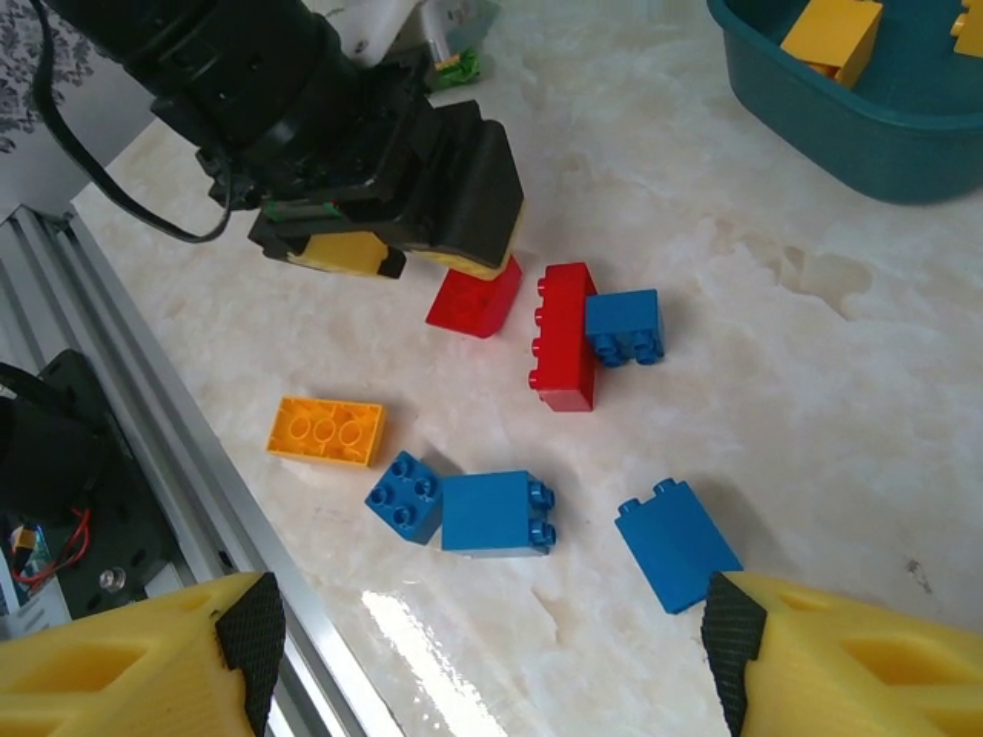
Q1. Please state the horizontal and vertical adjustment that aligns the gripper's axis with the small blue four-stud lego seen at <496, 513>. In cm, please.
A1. 0.2 cm to the right, then 8.8 cm down.

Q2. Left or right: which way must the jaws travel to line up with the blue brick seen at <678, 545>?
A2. Right.

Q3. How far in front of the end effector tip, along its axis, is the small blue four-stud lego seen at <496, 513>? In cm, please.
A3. 13.2 cm.

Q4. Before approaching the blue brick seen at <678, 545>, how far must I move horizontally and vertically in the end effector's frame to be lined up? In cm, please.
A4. 6.9 cm to the right, then 8.1 cm down.

